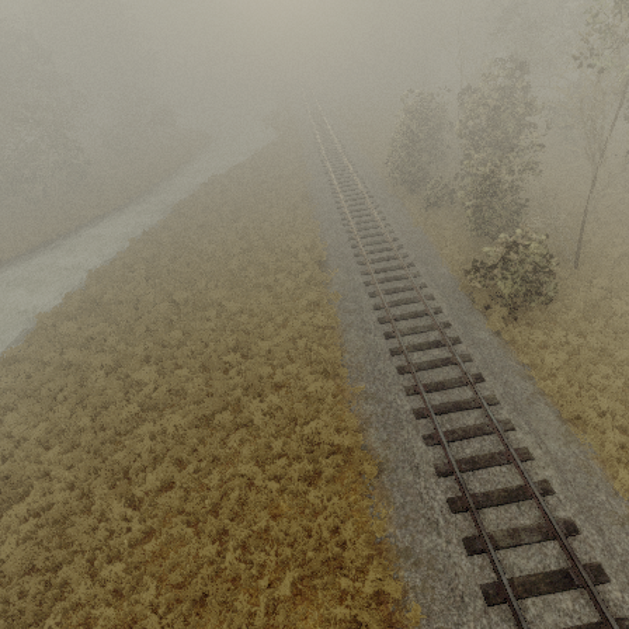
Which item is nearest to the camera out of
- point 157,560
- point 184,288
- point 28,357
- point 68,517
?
point 157,560

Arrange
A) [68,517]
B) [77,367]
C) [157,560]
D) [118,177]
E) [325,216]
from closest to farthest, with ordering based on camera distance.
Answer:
[157,560], [68,517], [77,367], [325,216], [118,177]

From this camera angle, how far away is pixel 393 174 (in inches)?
1159

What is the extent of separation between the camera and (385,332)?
1671 centimetres

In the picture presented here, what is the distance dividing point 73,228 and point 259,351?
24804 mm

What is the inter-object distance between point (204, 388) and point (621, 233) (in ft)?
65.4

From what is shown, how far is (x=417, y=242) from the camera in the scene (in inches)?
902

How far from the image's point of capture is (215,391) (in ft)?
53.0

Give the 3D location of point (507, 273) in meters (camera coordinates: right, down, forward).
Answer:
(6.93, -1.52, 15.90)

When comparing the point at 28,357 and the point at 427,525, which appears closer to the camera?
the point at 427,525

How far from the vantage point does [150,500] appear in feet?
42.6

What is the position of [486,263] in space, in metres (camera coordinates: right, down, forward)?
(7.09, -2.14, 18.27)

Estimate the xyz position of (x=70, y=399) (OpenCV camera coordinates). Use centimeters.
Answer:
(-876, 302, 1650)

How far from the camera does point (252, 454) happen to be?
44.5ft

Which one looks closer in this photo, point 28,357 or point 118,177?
point 28,357

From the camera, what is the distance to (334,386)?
15610 mm

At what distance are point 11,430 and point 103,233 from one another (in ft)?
67.0

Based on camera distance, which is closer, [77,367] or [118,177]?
[77,367]

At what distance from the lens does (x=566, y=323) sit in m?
15.7
